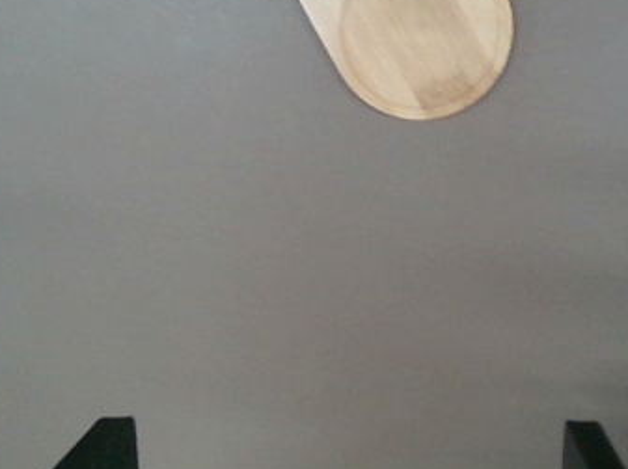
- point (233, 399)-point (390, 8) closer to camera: point (390, 8)
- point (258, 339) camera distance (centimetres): 61
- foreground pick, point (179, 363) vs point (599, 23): point (599, 23)
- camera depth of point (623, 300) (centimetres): 57
